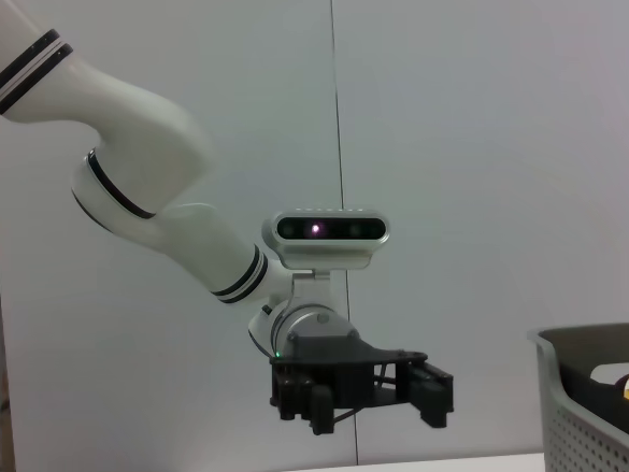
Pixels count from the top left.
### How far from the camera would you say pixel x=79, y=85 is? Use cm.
40.7 centimetres.

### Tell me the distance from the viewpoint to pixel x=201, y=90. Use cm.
76.6 centimetres.

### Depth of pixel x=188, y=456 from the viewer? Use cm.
78.2 centimetres.

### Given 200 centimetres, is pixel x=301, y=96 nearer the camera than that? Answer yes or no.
Yes.

